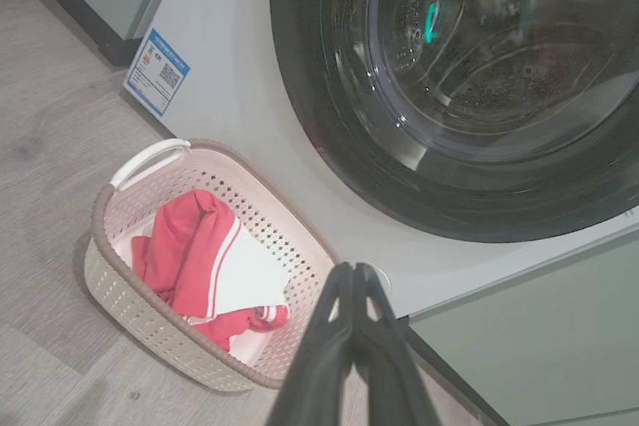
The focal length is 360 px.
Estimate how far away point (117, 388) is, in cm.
42.0
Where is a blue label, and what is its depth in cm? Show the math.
Position in the image: (159, 73)
Edge pixels: (136, 61), (179, 86)
Apparent size = √((179 − 136)² + (86 − 61)²) = 50 px
Physical size ≈ 7.6 cm
Distance from the camera = focal length × physical size ÷ apparent size = 360 × 7.6 ÷ 50 = 54.7 cm
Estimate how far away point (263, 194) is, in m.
0.53
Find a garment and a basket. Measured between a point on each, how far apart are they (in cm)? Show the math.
Garment: pixel (204, 265), depth ≈ 44.8 cm
Basket: pixel (195, 165), depth ≈ 48.4 cm
Difference in the image plane ≈ 13.7 cm
Depth difference = 48.4 − 44.8 = 3.6 cm
Distance = √(difference in the image plane² + depth difference²) = √(13.7² + 3.6²) = 14.2 cm
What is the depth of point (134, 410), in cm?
42.3
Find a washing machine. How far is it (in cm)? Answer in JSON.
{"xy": [486, 117], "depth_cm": 46.7}
